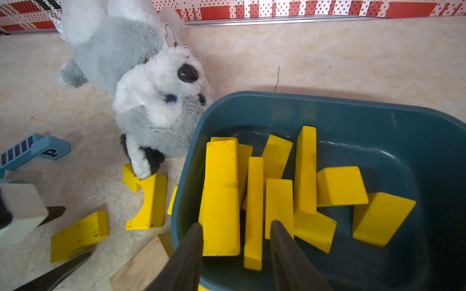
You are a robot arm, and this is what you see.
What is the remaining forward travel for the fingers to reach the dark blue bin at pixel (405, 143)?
9.3 cm

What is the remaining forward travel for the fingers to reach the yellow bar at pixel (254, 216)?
4.2 cm

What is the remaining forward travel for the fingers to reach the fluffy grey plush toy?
13.7 cm

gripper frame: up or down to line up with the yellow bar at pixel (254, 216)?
Down

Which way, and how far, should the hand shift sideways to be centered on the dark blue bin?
17.9 cm to the right

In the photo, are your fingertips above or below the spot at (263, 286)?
Above

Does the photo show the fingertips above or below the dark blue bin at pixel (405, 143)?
Below

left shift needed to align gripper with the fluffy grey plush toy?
Yes

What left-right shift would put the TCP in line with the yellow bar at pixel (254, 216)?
1.7 cm to the right

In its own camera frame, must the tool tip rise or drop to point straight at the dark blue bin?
Up

